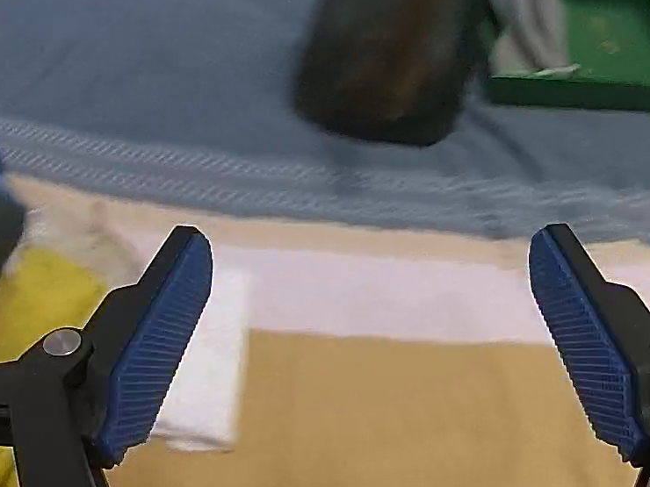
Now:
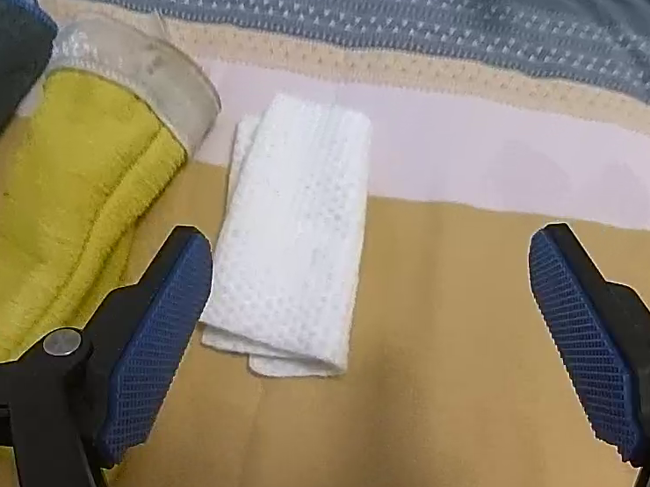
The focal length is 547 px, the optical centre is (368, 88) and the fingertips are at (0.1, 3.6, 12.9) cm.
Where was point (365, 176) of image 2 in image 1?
[247, 315]
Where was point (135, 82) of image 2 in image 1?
[83, 256]
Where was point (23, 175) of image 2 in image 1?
[10, 318]
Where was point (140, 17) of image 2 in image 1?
[85, 201]
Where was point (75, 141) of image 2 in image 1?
[45, 296]
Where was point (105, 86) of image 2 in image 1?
[62, 259]
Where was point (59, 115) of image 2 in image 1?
[32, 277]
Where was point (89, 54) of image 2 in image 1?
[51, 230]
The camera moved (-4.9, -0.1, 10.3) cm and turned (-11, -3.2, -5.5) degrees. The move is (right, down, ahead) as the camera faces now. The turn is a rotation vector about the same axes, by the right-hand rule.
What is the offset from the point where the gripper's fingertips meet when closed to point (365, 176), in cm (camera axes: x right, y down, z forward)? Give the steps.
In image 1: (247, 315)
Lens distortion: too large to triangulate
Depth by eye ≈ 24.9 cm
Right of the camera = (x - centre x) · depth / focal length = (365 - 368) · 24.9 / 547 = -0.1 cm
Down from the camera = (y - centre y) · depth / focal length = (176 - 88) · 24.9 / 547 = 4.0 cm
Offset = (right, down, depth) - fingertips = (-0.1, 4.0, 24.9) - (0.1, 3.6, 12.9) = (-0.2, 0.4, 12.0) cm
Between the fingers? no
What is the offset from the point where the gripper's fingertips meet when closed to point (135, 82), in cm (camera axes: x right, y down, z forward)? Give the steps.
In image 1: (83, 256)
Lens distortion: too large to triangulate
Depth by eye ≈ 22.8 cm
Right of the camera ≈ -10.4 cm
Down from the camera ≈ -0.3 cm
Offset = (right, down, depth) - fingertips = (-10.4, -0.3, 22.8) - (0.1, 3.6, 12.9) = (-10.5, -3.9, 9.9) cm
Between the fingers? no
